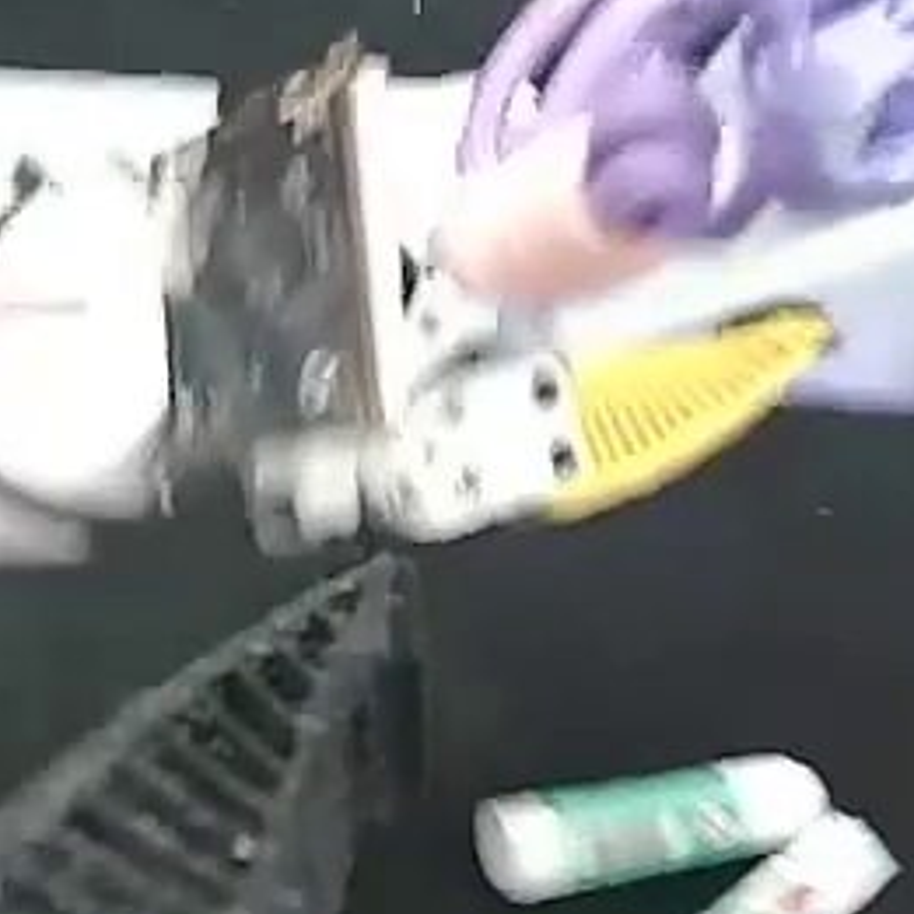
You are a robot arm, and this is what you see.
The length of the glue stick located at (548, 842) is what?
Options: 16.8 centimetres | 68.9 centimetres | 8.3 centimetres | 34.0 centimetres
8.3 centimetres
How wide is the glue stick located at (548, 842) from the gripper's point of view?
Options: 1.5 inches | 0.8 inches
0.8 inches
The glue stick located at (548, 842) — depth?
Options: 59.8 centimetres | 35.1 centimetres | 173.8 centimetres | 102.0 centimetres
35.1 centimetres
